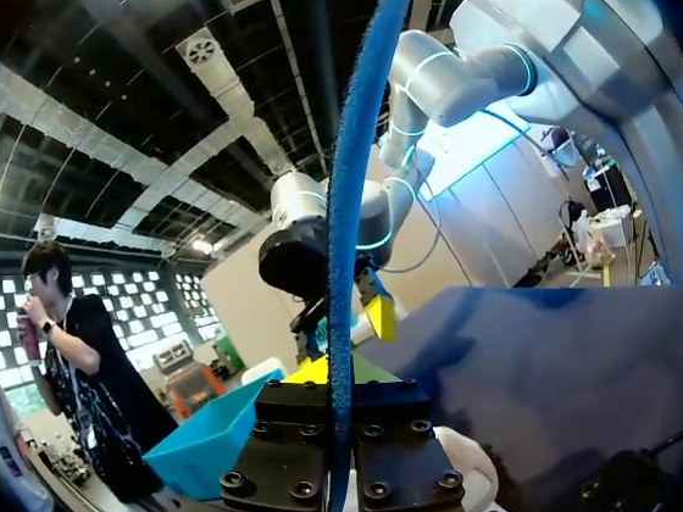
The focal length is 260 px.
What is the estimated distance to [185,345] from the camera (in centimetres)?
305.3

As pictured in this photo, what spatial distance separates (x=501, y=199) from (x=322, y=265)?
96.33 inches

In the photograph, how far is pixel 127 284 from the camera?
5964 mm

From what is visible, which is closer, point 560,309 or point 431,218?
point 560,309

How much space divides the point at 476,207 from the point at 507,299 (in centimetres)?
187.8

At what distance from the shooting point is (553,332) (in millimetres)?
291

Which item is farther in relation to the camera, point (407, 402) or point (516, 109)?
point (516, 109)

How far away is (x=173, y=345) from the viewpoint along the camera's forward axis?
292.6 centimetres

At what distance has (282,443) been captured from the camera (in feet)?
0.199

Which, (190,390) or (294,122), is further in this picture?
(294,122)

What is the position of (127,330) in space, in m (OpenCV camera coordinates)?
(-6.277, 2.184, 5.377)

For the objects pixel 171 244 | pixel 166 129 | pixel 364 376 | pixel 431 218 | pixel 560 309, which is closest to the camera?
pixel 364 376

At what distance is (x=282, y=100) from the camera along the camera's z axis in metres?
5.292

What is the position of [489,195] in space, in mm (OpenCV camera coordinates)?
(1397, -572, 2103)

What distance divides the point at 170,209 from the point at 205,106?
3.280m

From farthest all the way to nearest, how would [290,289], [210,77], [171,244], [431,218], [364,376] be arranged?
[171,244] > [210,77] > [431,218] > [290,289] > [364,376]

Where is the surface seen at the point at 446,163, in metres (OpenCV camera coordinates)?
(0.776, -0.679, 1.704)

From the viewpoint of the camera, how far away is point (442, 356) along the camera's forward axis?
0.494 meters

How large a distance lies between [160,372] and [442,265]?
12.209 feet

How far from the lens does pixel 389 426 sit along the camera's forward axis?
67 millimetres

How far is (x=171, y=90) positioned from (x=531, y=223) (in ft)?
21.163

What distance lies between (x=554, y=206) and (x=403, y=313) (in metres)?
2.091

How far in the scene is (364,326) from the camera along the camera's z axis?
1.688 meters
